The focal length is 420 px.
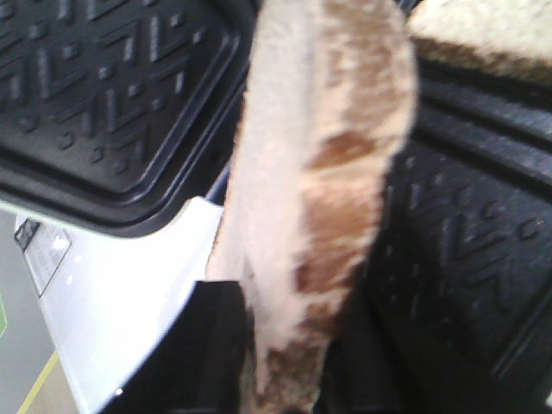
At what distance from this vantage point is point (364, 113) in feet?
0.265

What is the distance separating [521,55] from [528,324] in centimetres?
9.2

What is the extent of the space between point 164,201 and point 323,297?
116mm

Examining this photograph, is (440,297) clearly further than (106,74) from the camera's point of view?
No

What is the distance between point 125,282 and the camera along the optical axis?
1.152 ft

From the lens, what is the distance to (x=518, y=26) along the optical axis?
153mm

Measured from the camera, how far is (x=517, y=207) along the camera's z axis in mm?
140

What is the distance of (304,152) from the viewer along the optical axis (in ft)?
0.239

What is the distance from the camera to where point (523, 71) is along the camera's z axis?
0.151 meters

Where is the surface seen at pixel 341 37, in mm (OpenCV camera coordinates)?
(12, -29, 78)

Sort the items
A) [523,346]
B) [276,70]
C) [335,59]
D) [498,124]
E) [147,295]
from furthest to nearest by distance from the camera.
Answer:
[147,295]
[498,124]
[523,346]
[276,70]
[335,59]

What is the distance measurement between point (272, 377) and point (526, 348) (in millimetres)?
82

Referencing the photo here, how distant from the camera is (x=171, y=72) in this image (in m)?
0.175

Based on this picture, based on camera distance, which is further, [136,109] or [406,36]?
[136,109]

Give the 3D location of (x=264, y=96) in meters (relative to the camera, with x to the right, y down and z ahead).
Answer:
(-0.002, -0.027, 0.113)

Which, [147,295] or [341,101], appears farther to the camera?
[147,295]

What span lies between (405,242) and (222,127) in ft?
0.300

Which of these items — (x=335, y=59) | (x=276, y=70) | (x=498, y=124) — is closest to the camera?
(x=335, y=59)

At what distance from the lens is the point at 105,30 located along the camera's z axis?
0.160m

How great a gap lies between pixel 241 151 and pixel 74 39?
0.086m

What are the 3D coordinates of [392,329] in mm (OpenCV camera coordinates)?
(27, 29, 95)

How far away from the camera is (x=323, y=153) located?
72mm
